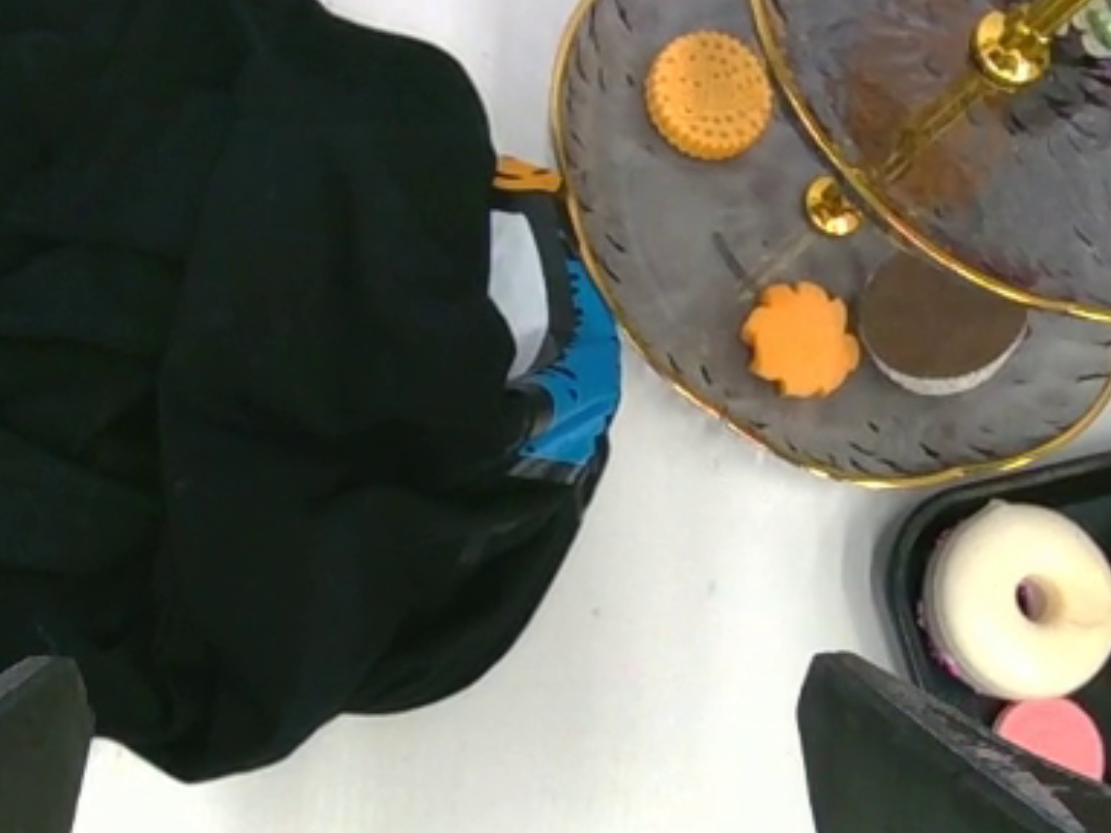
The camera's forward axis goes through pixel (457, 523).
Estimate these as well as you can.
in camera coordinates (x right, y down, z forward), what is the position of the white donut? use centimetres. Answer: (20.2, 2.4, 44.8)
